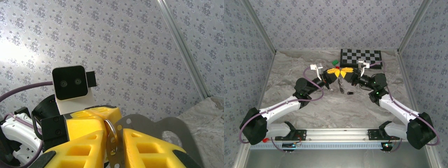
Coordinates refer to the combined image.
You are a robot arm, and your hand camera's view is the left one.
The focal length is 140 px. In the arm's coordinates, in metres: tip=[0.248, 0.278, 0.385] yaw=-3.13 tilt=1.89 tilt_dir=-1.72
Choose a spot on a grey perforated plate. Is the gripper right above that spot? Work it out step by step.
Grey perforated plate: pixel (140, 122)
Where the gripper would land: (113, 135)
Error right in the image: about 0.020 m
Error up in the image: about 0.015 m
Image right, in the arm's axes = (cos(yaw), sin(yaw)) = (cos(-3.13), sin(-3.13)) = (-1.000, -0.012)
Image up, in the arm's axes = (-sin(yaw), cos(yaw)) = (0.012, -1.000)
Move = error right * image right + error up * image up = 0.020 * (-1.000, -0.012) + 0.015 * (0.012, -1.000) = (-0.020, -0.015) m
Target = tip + move = (0.248, 0.278) + (-0.020, -0.015) = (0.228, 0.263) m
Distance to move = sqrt((-0.020)^2 + (-0.015)^2) = 0.025 m
Lined up (within 0.02 m)? 0.025 >= 0.02, so no
